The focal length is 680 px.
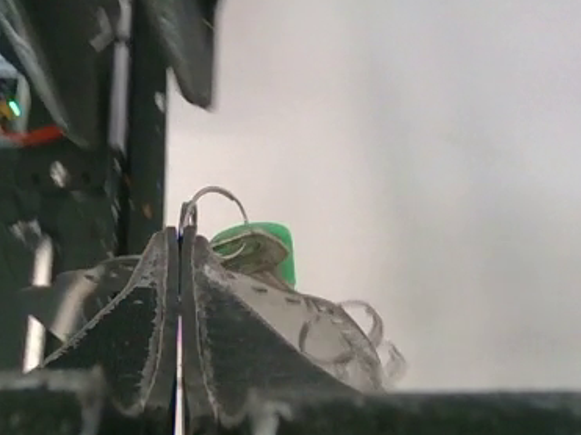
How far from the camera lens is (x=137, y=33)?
58.6 centimetres

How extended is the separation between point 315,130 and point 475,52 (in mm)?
165

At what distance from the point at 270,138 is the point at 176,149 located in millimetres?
77

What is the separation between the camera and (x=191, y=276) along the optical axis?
0.113 m

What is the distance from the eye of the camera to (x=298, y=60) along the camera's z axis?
0.588m

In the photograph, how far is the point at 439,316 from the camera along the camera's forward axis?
0.504 meters

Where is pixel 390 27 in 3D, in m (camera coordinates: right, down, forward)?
(0.087, -0.170, 0.612)

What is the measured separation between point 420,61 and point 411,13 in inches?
2.15

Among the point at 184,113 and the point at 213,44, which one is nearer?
the point at 213,44

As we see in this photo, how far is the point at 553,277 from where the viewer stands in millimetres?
526

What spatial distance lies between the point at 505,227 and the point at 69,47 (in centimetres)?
42.8

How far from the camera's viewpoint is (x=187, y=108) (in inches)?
21.93

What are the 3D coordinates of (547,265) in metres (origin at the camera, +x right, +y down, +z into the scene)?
(0.184, 0.034, 0.529)

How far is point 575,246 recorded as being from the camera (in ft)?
1.765

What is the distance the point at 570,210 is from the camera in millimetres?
550

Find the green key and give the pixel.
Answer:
(282,237)

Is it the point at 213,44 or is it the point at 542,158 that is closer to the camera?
the point at 213,44

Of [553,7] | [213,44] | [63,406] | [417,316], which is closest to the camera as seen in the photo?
[63,406]
